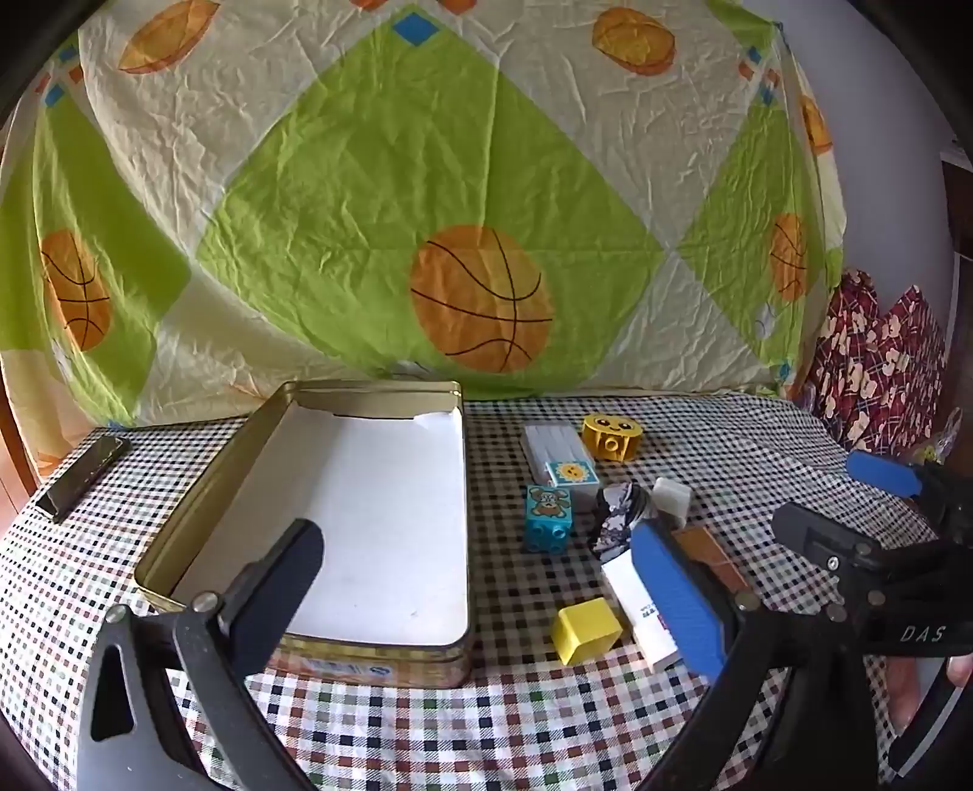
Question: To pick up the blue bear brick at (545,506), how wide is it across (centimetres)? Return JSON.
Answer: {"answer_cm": 3.2}

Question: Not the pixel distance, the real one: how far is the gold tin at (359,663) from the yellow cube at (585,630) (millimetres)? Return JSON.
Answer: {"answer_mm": 112}

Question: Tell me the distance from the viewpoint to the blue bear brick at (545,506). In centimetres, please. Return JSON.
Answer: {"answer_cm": 24.7}

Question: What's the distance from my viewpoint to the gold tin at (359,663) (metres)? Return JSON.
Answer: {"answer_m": 0.134}

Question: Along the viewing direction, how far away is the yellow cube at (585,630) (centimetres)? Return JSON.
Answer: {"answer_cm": 16.2}

